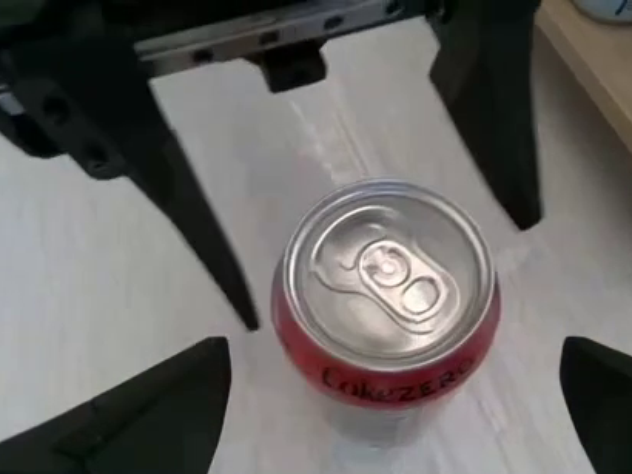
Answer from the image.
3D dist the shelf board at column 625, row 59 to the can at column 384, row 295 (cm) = 22.5
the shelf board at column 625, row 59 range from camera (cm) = 26.0
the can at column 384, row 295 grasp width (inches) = 2.3
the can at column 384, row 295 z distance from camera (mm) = 126
